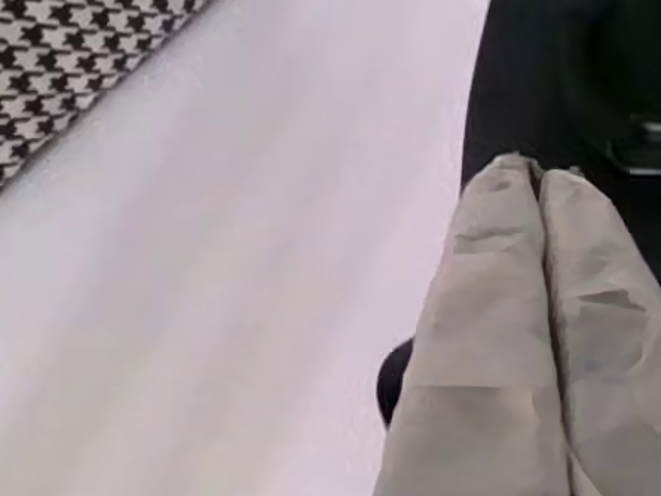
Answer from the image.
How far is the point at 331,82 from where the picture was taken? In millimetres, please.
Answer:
620
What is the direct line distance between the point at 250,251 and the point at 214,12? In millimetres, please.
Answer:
243
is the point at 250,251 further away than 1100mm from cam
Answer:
nope
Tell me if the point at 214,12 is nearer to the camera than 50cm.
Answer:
nope
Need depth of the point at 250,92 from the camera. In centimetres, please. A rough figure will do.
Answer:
63
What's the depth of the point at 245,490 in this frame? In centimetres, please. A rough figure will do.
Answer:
44
